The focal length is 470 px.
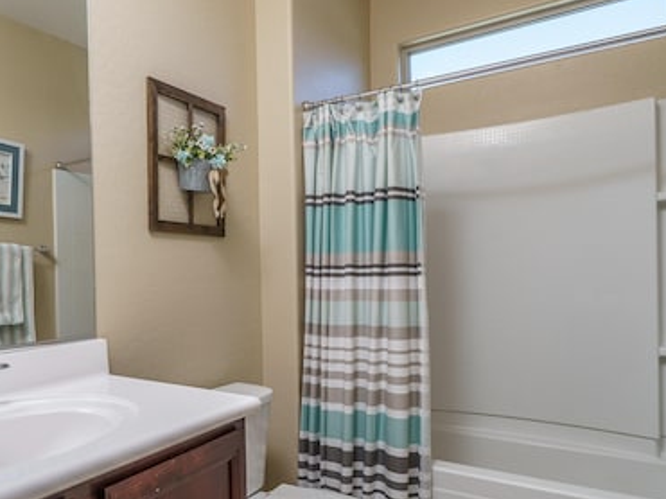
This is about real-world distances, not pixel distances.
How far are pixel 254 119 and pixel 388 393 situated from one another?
1.26 m

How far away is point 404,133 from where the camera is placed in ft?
6.38

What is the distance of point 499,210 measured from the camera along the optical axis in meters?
2.59

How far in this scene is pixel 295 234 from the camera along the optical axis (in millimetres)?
2004

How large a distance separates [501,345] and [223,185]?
1.63 meters

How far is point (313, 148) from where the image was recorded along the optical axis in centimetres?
204

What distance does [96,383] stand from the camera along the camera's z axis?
1.13 meters

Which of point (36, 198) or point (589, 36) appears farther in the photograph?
point (589, 36)

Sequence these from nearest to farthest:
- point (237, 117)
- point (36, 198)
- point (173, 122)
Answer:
point (36, 198) < point (173, 122) < point (237, 117)

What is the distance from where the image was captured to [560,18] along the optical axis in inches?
106

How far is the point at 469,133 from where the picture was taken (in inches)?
105

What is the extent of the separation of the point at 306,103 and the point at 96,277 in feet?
3.96

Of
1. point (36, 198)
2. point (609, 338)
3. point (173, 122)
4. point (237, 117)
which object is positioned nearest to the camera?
point (36, 198)

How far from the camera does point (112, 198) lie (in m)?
1.34

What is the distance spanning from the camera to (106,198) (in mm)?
1319

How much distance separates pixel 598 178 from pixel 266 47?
1599mm

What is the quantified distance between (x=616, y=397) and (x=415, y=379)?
1.04 m

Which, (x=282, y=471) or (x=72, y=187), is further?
(x=282, y=471)

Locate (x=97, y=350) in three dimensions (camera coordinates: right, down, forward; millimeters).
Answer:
(-671, 289, 1229)

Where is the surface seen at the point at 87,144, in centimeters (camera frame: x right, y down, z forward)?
(-70, -30, 126)

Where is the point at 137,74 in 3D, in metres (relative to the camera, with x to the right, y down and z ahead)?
(-0.63, -0.55, 1.45)

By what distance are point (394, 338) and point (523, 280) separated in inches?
38.1
